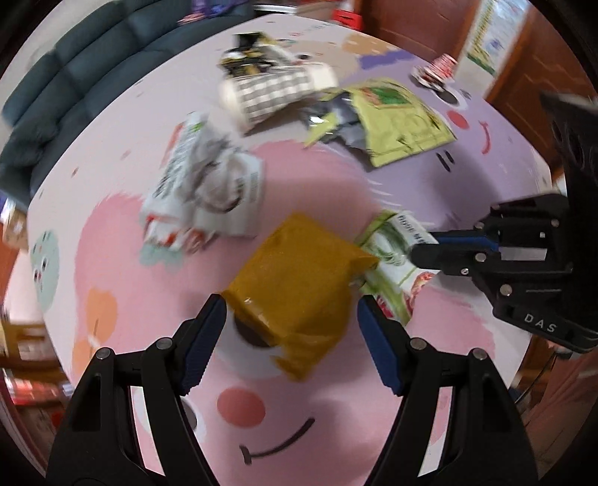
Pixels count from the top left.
[request] Any idea how far point [243, 238] is from the packet at pixel [392, 258]?
[reply] Around 4.7 inches.
[request] Any idea how far the pink cartoon tablecloth at pixel [157, 284] is from point [387, 209]?
[reply] Around 8.4 inches.
[request] Any idea how far point [255, 178] is from point [314, 153]?
[reply] Around 2.6 inches.
[request] Any idea how far point [479, 195] is from point [452, 258]?
[reply] Around 5.7 inches.
[request] Estimate the distance from the camera to the pink cartoon tablecloth at pixel [157, 284].
[reply] That's 7.0 inches.
[request] Which is closer: the packet at pixel [392, 258], point [441, 193]?
[reply] The closer one is the packet at pixel [392, 258].
